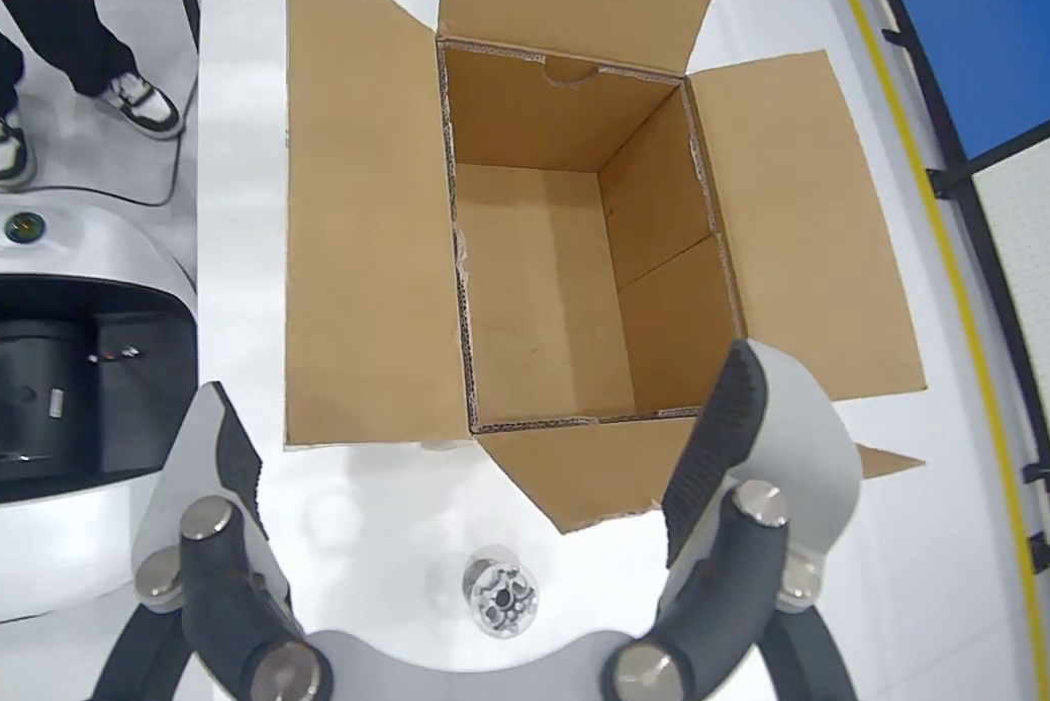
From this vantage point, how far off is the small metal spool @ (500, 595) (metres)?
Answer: 0.392 metres.
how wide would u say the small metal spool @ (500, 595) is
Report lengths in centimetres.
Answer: 6.0 centimetres.
